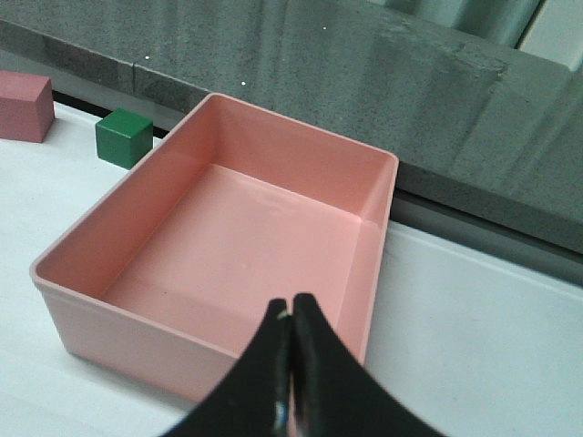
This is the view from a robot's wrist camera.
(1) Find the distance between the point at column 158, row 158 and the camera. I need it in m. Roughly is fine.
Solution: 0.44
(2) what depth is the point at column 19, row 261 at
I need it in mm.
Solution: 429
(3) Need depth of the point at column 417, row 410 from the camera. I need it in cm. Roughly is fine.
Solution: 41
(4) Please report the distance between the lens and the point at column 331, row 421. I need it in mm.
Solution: 63
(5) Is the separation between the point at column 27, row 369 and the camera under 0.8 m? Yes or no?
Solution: Yes
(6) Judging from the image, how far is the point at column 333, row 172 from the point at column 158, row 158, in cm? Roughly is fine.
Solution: 22
